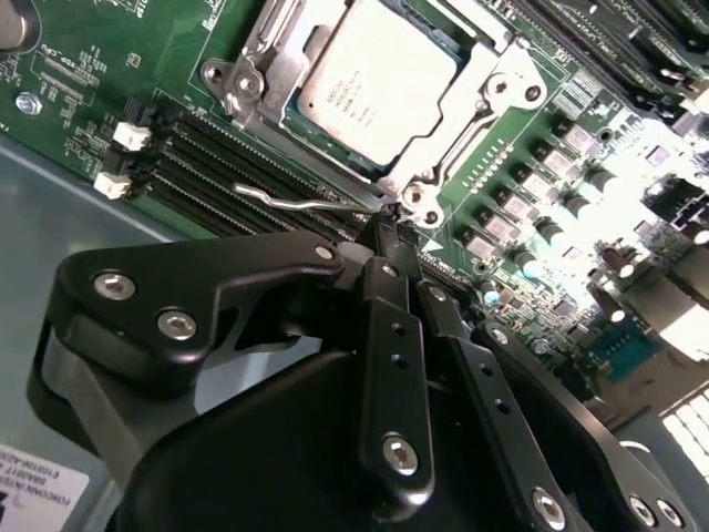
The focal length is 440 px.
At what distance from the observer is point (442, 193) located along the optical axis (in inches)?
6.64

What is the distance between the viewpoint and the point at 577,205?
0.537ft

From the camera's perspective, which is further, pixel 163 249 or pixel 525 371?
pixel 525 371

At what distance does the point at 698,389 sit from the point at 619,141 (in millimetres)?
100

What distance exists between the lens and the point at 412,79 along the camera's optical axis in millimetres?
142

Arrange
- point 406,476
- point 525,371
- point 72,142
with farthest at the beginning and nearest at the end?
point 72,142
point 525,371
point 406,476

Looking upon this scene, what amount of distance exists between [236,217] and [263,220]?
0.011m

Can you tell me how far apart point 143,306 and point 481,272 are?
0.472 ft

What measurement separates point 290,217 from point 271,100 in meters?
0.045

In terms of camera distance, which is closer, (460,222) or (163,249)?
(163,249)

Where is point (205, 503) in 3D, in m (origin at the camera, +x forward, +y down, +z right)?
(0.053, 0.030, -0.018)

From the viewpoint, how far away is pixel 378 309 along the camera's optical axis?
9.6 cm

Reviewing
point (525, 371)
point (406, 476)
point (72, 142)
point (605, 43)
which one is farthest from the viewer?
point (72, 142)

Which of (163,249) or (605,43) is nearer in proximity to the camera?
(163,249)

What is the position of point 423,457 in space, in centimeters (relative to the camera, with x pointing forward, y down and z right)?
(6.4, 2.9, 1.0)

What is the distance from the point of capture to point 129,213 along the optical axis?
171mm

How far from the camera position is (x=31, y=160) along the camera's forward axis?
0.162 meters

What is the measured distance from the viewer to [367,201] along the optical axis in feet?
0.559

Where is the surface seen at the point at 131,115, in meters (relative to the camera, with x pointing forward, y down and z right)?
(0.141, -0.048, -0.072)

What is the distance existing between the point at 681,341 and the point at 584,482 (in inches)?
4.44

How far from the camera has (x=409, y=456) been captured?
6.4 cm

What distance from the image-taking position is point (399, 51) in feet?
0.454

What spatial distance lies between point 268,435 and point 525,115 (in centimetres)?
13.9
